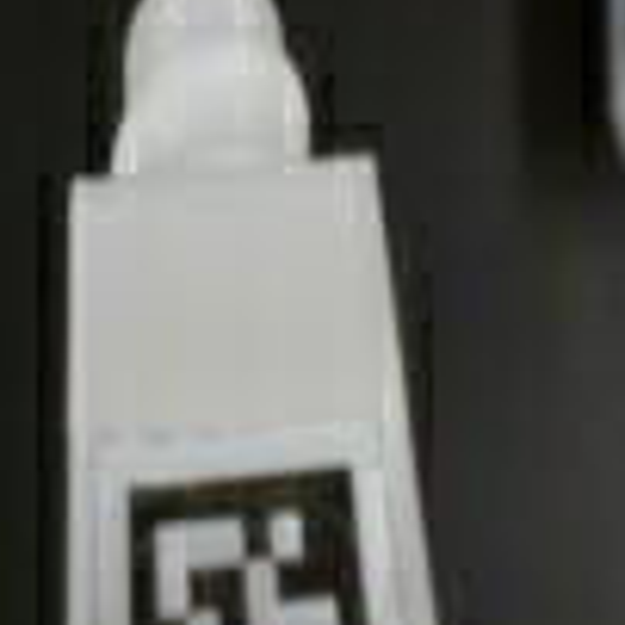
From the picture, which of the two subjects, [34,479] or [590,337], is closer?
[34,479]

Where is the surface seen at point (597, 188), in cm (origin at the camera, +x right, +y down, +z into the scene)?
(5.4, -1.3, 19.8)

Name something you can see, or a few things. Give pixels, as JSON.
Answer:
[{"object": "rounded peg", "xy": [207, 40]}]

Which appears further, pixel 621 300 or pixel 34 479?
pixel 621 300

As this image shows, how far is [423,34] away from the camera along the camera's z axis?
19.6 cm

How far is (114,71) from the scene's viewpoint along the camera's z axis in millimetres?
184

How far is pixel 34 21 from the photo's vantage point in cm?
18.2

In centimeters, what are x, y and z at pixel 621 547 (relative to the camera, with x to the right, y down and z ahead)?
(5.7, 2.5, 18.8)

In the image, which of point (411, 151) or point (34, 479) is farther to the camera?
point (411, 151)

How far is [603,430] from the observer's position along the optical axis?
191mm

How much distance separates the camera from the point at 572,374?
19.1 cm

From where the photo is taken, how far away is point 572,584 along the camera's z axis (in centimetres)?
18.5

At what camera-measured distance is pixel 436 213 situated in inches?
7.53

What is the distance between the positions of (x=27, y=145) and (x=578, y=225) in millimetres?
105

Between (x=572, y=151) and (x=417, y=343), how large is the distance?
1.50 inches

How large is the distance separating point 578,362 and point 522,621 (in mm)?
30

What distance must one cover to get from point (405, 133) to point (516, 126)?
0.022 meters

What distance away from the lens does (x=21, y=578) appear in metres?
0.167
